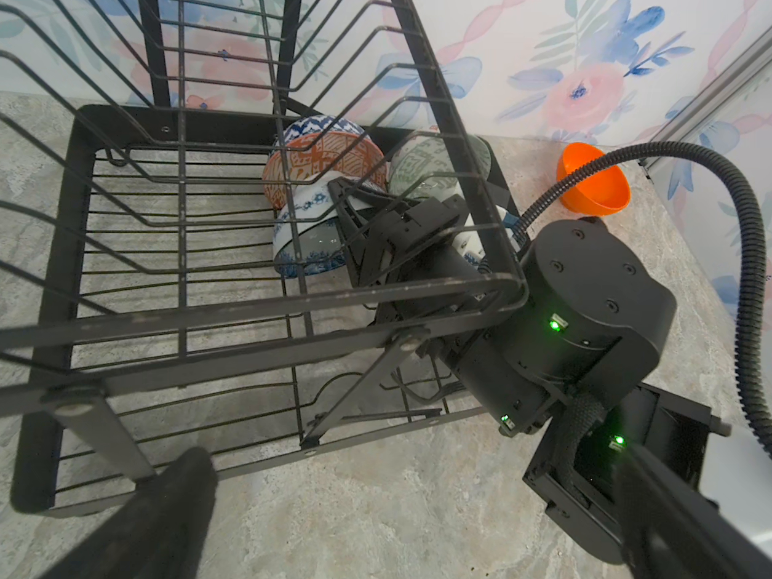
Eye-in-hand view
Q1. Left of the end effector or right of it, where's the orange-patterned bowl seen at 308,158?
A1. Left, that's it.

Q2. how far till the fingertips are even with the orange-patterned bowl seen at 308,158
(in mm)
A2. That'd be 305 mm.

